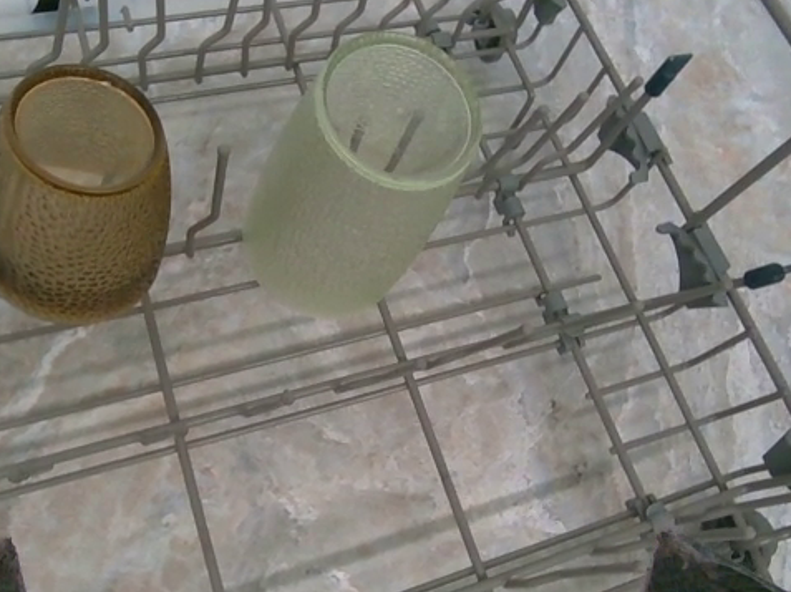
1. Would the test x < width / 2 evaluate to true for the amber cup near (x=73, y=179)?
yes
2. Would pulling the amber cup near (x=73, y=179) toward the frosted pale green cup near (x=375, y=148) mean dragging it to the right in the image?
yes
